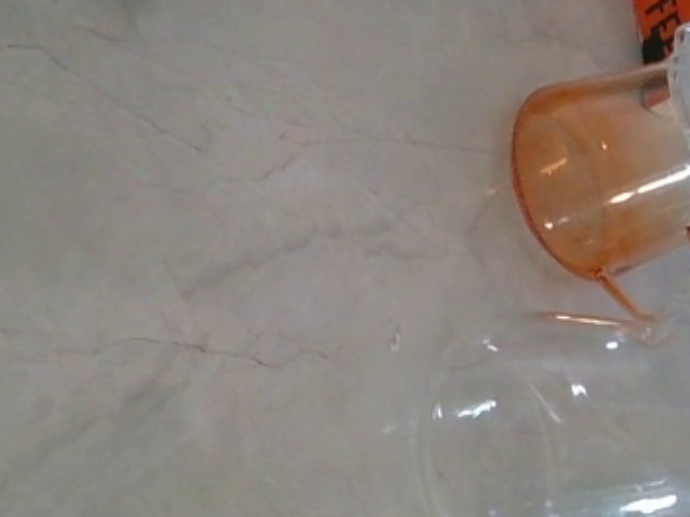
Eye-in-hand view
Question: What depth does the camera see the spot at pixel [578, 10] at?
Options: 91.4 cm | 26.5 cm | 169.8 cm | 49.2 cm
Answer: 49.2 cm

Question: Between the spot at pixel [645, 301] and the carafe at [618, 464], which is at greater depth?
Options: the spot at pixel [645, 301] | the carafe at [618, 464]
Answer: the spot at pixel [645, 301]

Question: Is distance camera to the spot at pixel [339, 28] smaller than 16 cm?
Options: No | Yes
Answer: No

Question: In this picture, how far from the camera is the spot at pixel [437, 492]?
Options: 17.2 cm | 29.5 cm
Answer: 29.5 cm

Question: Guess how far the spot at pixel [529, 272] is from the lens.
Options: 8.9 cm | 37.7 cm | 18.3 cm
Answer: 37.7 cm

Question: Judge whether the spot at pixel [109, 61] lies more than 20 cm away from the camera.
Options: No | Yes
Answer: Yes

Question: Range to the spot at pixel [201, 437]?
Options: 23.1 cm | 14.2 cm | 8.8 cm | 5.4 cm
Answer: 23.1 cm

